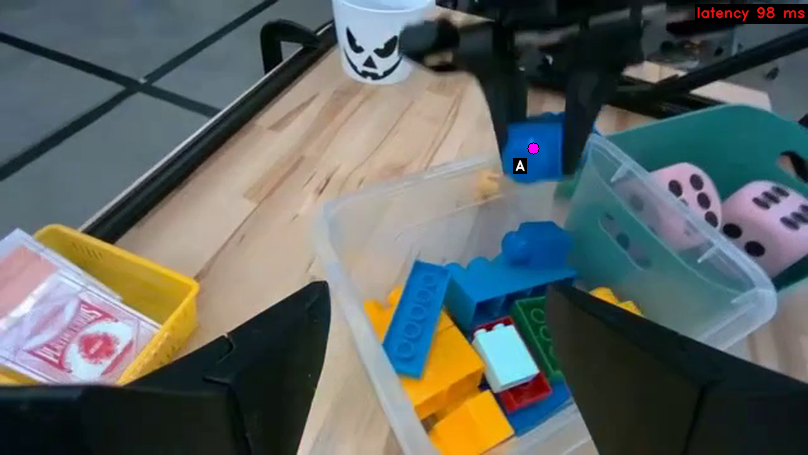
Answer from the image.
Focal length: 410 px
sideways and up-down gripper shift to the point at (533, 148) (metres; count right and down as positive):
[+0.061, -0.020]
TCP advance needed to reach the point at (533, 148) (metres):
0.138
